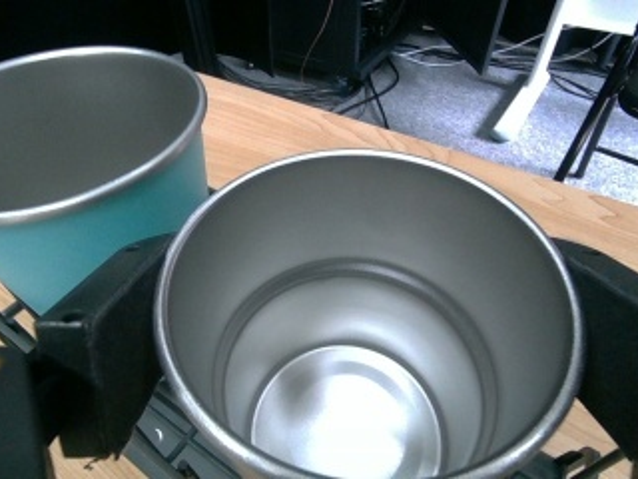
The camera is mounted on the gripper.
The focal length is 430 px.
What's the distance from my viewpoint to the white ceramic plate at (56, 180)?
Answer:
I don't see any white ceramic plate in this image.
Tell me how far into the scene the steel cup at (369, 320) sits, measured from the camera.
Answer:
From where the picture was taken, the steel cup at (369, 320) is about 127 mm away.
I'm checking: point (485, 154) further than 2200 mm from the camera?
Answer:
no
